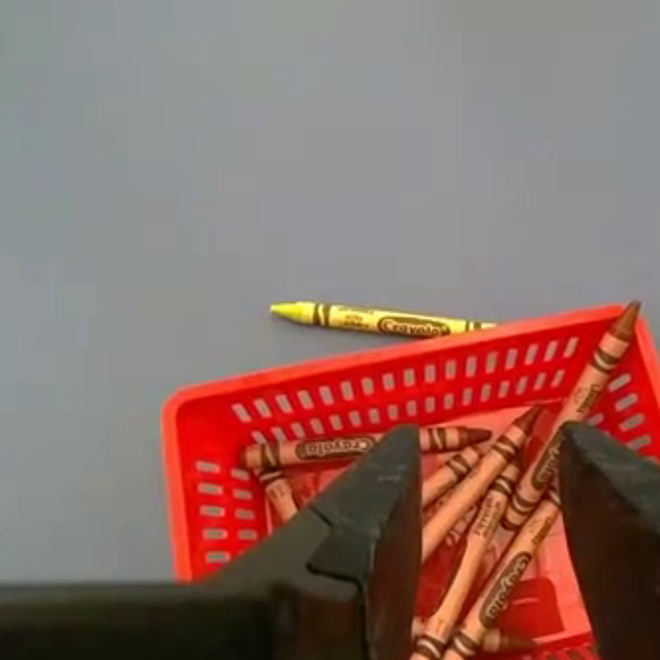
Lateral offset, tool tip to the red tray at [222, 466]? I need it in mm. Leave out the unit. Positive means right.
-78
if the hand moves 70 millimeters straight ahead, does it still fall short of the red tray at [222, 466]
Yes
